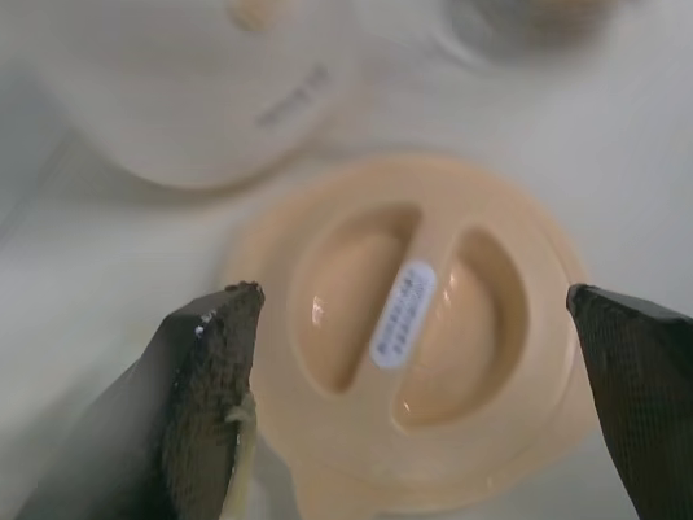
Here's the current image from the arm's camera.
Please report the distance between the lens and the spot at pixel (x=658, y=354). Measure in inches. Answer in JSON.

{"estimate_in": 2.7}

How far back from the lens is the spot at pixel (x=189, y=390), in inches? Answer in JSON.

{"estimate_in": 2.6}

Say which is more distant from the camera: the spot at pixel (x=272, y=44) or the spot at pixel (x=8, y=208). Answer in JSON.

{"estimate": "spot at pixel (x=8, y=208)"}

